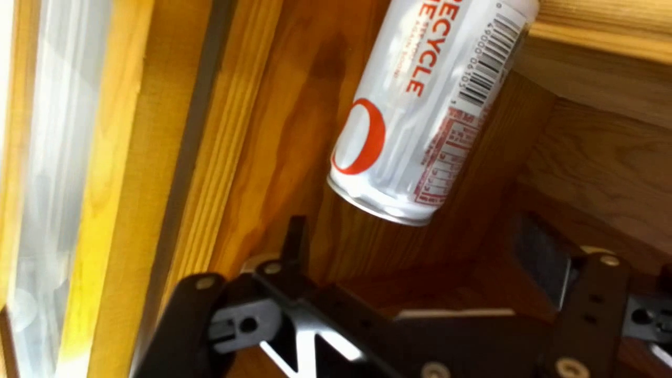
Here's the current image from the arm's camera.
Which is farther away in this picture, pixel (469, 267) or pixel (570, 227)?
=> Pixel (469, 267)
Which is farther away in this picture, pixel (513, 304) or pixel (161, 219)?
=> Pixel (513, 304)
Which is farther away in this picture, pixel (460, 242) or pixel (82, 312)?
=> Pixel (460, 242)
